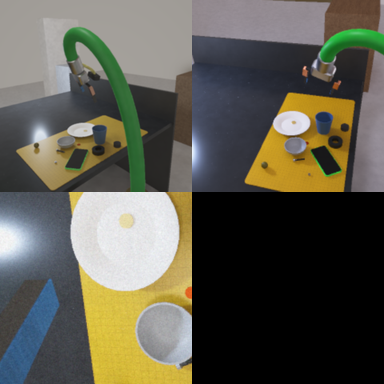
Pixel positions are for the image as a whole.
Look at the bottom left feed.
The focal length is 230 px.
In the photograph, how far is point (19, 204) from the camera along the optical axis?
47.0cm

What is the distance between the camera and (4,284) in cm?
52.8

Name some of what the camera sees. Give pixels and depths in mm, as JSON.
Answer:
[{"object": "plate", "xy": [118, 245], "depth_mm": 378}, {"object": "coin", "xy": [191, 292], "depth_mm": 336}, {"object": "bowl", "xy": [167, 333], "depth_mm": 366}]

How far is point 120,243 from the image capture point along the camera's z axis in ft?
1.232

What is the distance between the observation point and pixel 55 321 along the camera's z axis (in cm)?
48.2

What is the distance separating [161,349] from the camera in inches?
14.46
